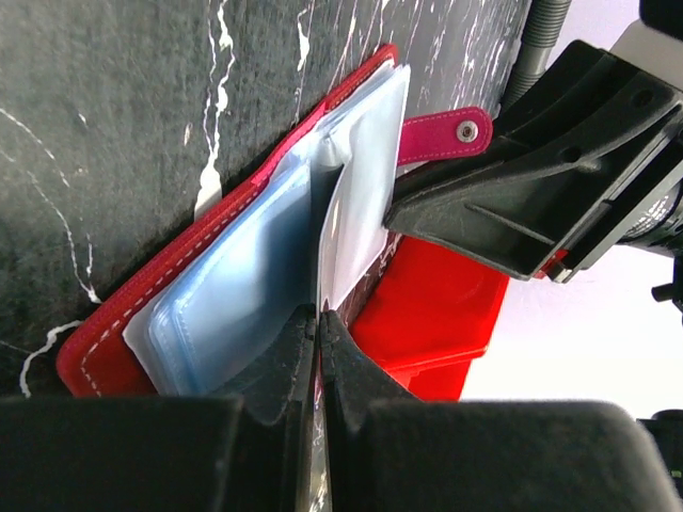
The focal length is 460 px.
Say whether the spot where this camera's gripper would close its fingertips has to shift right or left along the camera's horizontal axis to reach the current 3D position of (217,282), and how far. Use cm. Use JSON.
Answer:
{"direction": "left", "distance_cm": 2.1}

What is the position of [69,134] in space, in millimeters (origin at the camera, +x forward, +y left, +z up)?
(67, 40, 18)

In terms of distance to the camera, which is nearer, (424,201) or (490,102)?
(424,201)

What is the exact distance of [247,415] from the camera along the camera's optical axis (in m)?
0.04

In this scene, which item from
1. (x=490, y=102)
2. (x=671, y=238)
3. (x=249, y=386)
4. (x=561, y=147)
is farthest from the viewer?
(x=490, y=102)

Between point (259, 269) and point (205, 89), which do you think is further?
point (259, 269)

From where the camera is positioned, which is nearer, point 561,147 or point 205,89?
point 205,89

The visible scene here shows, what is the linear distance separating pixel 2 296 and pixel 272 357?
51 mm

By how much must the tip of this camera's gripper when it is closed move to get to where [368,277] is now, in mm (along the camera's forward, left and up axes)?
(135, -25, 6)

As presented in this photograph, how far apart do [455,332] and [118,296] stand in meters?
0.22

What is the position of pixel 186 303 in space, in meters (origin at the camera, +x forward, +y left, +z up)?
(0.097, 0.033, -0.010)

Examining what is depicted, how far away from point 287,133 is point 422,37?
0.12m

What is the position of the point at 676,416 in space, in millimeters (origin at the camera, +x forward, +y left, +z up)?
(466, -334, -160)

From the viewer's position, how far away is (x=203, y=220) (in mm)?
103

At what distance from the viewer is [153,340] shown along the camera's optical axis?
0.09m

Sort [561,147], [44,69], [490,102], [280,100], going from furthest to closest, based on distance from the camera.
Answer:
[490,102], [561,147], [280,100], [44,69]

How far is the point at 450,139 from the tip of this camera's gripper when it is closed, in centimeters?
10.7

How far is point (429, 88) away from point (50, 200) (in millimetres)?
232

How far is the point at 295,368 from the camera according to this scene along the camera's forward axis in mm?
93

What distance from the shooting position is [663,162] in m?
0.20

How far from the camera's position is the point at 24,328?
70 millimetres

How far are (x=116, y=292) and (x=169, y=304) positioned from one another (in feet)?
0.04

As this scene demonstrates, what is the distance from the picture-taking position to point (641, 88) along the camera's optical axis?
0.623 feet

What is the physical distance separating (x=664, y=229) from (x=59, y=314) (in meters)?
0.28

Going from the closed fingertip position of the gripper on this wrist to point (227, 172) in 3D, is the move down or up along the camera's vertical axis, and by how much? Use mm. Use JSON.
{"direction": "up", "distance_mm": 39}

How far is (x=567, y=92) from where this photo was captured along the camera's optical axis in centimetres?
21.5

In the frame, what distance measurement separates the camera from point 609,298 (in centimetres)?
76.9
